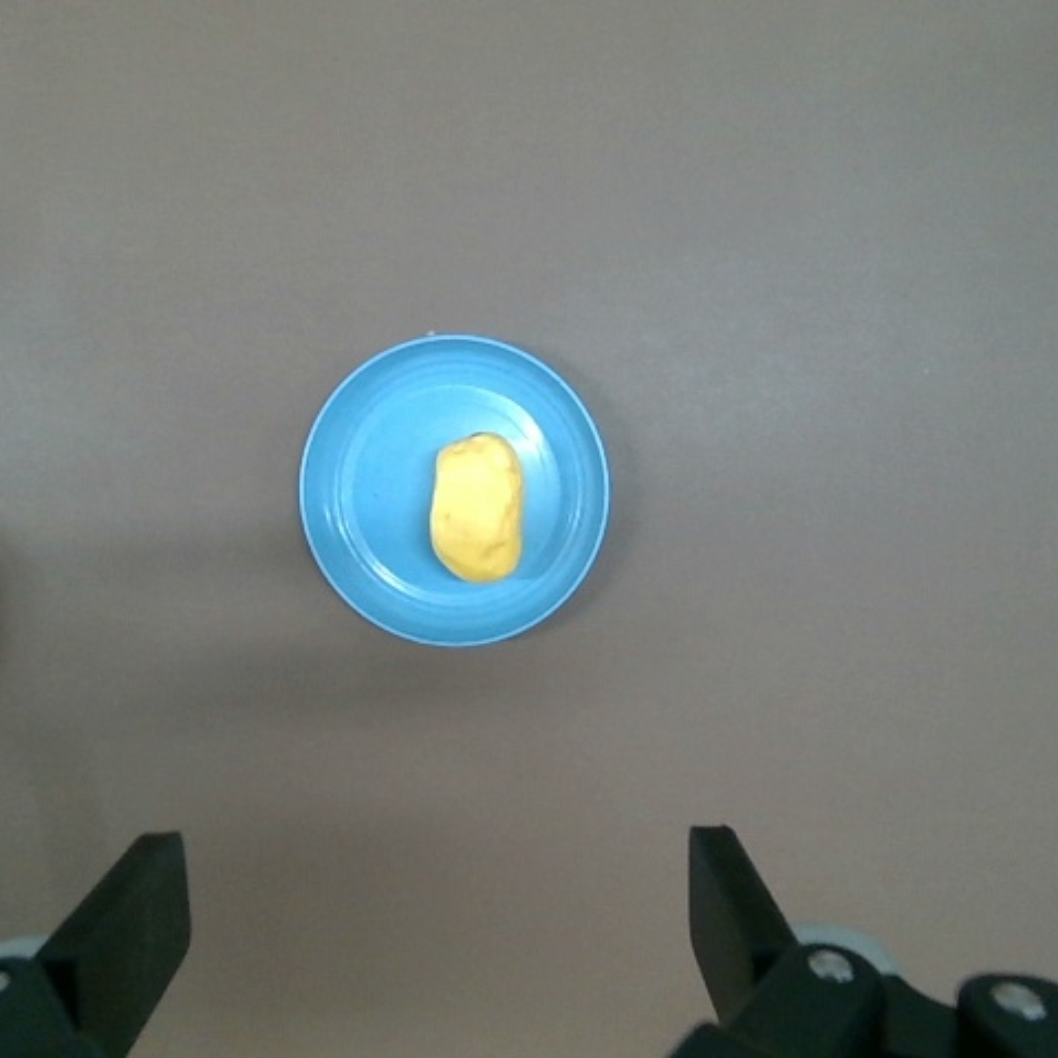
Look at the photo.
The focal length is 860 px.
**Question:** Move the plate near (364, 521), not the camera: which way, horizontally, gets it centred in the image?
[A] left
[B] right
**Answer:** B

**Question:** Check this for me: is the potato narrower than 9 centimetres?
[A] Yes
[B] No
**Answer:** A

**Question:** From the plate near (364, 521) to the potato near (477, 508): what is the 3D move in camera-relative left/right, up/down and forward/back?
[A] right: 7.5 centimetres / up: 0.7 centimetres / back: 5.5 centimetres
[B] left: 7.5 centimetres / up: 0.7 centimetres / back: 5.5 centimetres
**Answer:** A

